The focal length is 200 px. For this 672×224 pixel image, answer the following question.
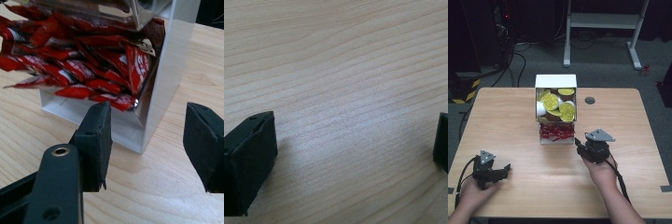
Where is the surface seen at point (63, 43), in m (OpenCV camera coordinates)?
(-0.034, -0.049, 0.147)

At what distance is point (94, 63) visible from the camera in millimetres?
147

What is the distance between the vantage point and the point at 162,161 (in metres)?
0.200

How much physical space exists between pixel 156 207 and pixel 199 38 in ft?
1.006

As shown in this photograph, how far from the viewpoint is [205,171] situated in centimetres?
7.8

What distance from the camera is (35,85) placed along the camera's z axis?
0.142 meters

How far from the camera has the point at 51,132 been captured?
23.5cm

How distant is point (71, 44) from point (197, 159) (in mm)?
119

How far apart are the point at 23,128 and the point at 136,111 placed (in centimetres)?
14.9

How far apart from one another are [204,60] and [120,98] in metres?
0.230

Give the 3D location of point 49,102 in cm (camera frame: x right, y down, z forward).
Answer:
(-7.7, -1.2, 26.4)

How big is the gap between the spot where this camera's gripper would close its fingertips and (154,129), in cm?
11.3

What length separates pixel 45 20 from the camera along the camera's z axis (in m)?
0.138

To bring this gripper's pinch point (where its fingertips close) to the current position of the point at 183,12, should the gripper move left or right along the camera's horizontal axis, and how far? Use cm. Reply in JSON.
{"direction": "right", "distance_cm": 3.6}

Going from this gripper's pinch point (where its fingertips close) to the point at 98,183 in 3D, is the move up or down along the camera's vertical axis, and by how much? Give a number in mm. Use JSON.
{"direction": "down", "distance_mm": 21}

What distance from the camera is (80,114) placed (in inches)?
9.75

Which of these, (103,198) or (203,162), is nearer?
(203,162)

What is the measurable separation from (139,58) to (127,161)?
0.109 metres

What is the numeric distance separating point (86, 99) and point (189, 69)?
215 millimetres

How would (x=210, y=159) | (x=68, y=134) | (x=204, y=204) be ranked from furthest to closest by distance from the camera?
(x=68, y=134)
(x=204, y=204)
(x=210, y=159)

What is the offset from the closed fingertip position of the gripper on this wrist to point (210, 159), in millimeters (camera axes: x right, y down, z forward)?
(18, 12, -36)

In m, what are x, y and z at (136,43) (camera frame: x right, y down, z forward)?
(0.017, -0.047, 0.139)

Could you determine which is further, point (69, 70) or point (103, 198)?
point (103, 198)

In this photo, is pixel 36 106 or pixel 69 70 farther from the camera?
pixel 36 106

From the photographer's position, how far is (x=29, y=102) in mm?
270

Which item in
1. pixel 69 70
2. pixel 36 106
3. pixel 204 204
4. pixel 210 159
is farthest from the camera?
pixel 36 106

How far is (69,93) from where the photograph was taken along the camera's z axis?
5.39 inches
